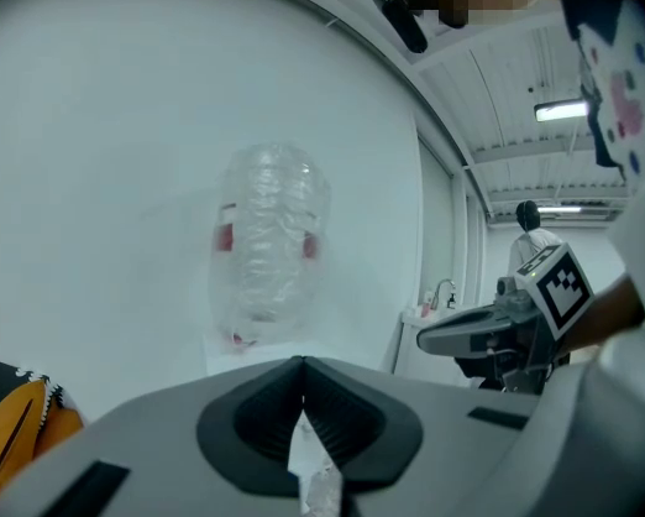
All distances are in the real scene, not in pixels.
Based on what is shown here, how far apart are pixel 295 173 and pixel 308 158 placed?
0.218 feet

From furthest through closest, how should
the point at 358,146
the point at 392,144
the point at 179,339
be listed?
1. the point at 392,144
2. the point at 358,146
3. the point at 179,339

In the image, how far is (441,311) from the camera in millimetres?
1287

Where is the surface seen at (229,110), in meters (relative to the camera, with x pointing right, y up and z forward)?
(-0.298, 0.507, 0.490)

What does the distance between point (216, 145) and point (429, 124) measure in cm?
213.9

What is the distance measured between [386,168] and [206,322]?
3.779ft

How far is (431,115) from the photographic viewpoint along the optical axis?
1.68 meters

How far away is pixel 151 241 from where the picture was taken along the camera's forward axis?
374mm

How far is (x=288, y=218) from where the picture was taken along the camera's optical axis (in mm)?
366

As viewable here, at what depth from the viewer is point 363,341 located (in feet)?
3.00

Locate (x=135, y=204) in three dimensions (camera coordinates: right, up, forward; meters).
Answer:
(-0.488, 0.151, 0.342)

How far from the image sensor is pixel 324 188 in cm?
46.5

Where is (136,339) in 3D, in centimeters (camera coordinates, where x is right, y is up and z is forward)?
(-50.0, -22.1, 33.5)

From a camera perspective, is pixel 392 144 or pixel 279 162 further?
pixel 392 144

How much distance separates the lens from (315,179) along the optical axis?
1.432ft

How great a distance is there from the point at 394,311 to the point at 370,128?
1077 millimetres

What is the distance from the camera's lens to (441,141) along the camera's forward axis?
1853 mm

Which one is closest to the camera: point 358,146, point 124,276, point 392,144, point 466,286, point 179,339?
point 124,276

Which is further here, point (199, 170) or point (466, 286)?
point (466, 286)

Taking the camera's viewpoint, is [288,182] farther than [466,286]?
No

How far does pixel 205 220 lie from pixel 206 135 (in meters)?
0.28

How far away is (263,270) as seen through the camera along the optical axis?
1.112 ft

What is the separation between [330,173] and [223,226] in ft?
1.85
